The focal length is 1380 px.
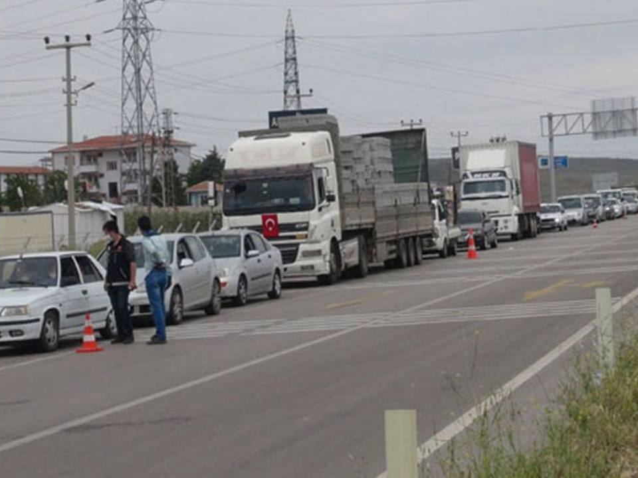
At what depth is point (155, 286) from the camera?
67.7 feet

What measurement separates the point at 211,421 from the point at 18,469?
2.34 metres

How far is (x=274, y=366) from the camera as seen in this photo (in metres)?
16.4

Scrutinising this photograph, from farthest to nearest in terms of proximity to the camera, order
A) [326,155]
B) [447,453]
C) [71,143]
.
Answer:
[71,143]
[326,155]
[447,453]

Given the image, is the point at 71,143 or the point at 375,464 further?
the point at 71,143

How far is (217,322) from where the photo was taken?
24.5 metres

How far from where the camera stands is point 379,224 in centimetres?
3859

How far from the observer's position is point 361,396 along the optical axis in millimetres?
13249

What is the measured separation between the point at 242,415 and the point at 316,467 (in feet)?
9.06

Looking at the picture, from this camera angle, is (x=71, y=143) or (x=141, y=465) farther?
(x=71, y=143)

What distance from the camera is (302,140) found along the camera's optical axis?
3394cm

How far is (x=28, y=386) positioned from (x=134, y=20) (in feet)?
181

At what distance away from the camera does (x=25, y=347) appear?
21.0 metres

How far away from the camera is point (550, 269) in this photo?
35228 mm

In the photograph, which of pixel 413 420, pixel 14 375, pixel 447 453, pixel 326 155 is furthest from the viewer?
pixel 326 155

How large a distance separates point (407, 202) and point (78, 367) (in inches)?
988

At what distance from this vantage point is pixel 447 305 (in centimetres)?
2482

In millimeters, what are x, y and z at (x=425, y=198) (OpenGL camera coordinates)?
(3411, 1294, -44487)

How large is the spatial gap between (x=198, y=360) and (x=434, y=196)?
3252 centimetres

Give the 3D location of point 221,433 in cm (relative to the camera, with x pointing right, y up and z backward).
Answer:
(-79, -159, -1129)

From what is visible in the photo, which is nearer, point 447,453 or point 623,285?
point 447,453

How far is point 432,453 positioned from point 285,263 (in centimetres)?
2438

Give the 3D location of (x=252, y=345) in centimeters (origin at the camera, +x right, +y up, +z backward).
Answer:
(-93, -149, -1930)
